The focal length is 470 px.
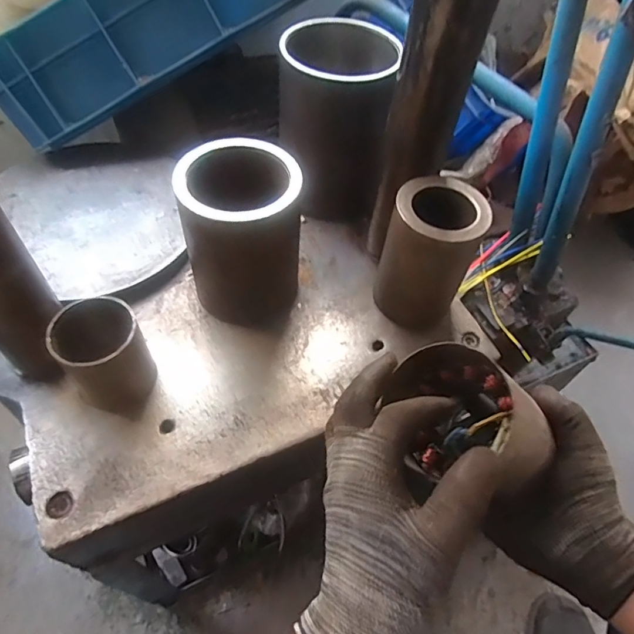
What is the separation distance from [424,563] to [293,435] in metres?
0.203

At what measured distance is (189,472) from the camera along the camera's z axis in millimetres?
410

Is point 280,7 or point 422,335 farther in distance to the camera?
point 280,7

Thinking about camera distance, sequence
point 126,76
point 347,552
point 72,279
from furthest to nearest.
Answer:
point 126,76
point 72,279
point 347,552

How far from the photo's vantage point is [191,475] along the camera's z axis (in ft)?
1.342

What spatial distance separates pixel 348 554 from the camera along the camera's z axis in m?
0.272

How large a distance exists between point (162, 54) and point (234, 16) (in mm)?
99

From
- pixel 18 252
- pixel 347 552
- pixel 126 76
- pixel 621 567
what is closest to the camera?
pixel 347 552

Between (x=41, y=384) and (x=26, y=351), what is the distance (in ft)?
0.133

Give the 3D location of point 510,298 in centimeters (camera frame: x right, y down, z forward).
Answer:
(27.1, -2.6, 65.7)

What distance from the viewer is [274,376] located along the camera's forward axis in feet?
1.546

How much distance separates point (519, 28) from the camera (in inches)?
46.22

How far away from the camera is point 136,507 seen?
39.3 centimetres

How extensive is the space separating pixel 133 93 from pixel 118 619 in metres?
0.752

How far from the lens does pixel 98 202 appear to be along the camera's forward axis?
1.866ft

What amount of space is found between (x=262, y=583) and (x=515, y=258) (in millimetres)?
626

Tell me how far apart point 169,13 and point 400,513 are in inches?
23.30

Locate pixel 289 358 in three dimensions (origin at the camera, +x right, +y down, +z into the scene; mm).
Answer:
(-29, 43, 484)

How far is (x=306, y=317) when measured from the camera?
1.684 feet

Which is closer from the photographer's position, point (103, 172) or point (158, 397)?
point (158, 397)

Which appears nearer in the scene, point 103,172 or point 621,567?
point 621,567

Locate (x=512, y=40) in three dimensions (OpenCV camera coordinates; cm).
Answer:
(50.3, -71.2, 121.0)

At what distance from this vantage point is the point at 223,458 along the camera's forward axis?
420 millimetres
